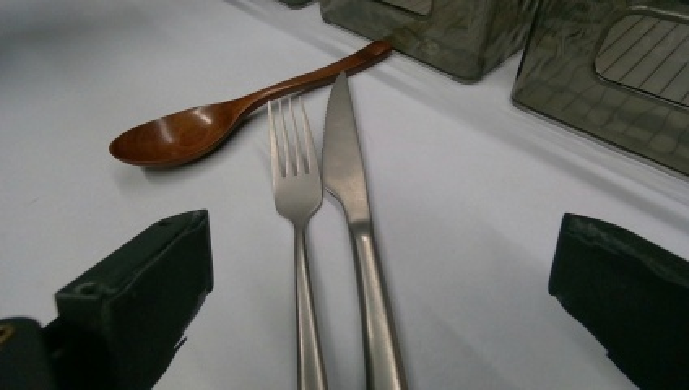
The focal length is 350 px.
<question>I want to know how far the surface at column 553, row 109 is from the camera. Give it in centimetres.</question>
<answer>18.4 centimetres</answer>
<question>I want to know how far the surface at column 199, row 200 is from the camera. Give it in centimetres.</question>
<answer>17.6 centimetres</answer>
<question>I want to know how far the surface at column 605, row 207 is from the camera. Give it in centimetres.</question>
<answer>14.7 centimetres</answer>
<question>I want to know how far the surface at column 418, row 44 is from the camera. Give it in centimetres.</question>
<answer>22.6 centimetres</answer>
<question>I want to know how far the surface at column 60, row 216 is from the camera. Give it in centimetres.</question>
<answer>17.9 centimetres</answer>
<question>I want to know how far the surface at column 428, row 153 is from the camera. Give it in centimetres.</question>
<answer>17.9 centimetres</answer>
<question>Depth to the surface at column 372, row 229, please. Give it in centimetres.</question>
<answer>15.3 centimetres</answer>
